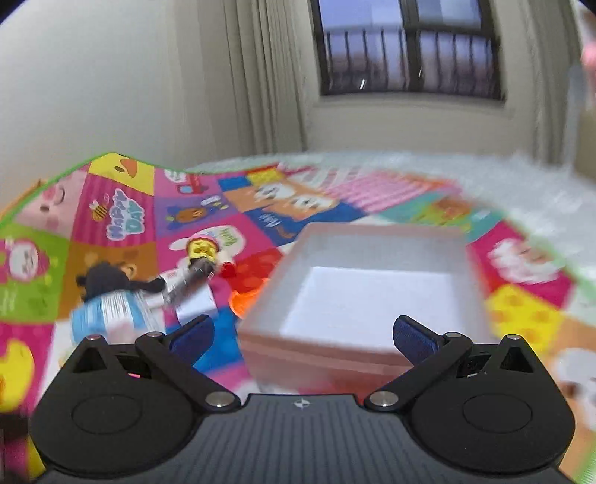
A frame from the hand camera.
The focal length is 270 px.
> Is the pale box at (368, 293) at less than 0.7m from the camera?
Yes.
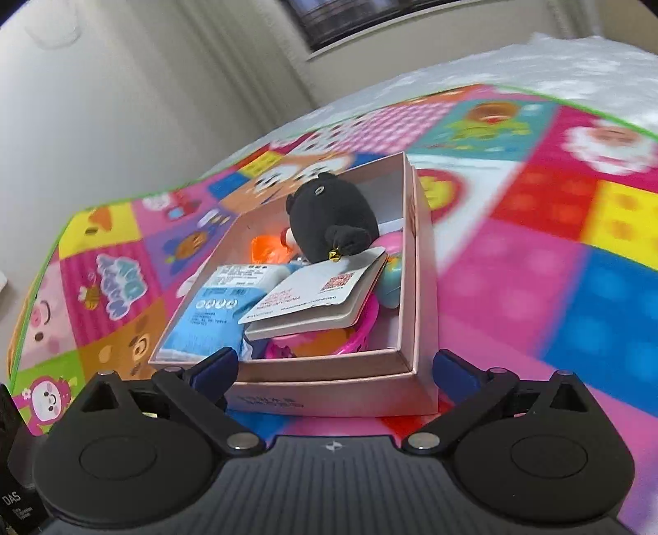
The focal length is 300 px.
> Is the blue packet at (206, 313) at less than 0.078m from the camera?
No.
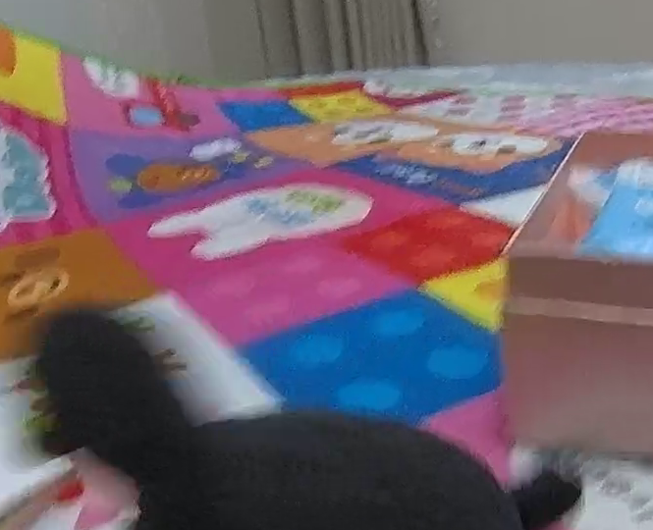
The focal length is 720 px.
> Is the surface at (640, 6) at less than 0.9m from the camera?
No.
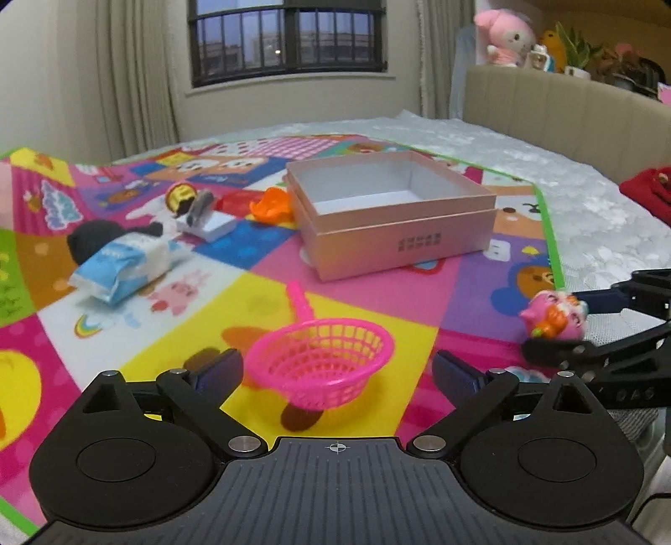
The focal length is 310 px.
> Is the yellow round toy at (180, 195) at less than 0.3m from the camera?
No.
